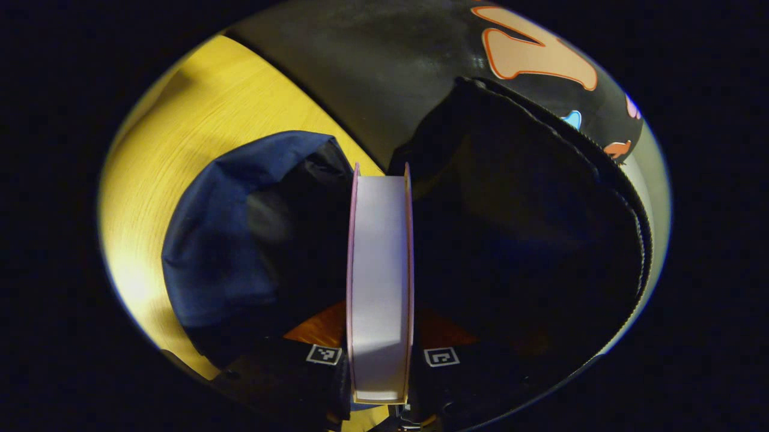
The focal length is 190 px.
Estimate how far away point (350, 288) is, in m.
0.10
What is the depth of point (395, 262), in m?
0.10
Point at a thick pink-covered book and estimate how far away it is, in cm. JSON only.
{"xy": [379, 264], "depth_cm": 10.4}
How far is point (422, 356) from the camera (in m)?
0.06
